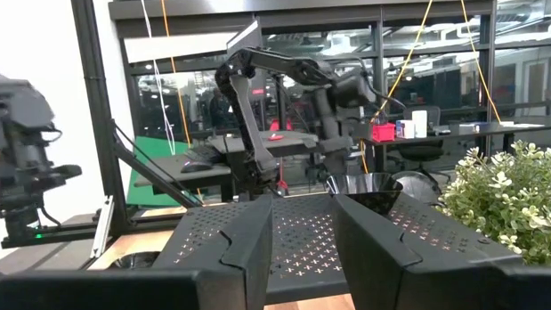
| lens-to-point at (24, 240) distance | 742 millimetres |
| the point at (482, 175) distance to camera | 329 millimetres |
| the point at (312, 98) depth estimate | 592 millimetres |
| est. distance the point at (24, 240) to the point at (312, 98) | 808 millimetres |
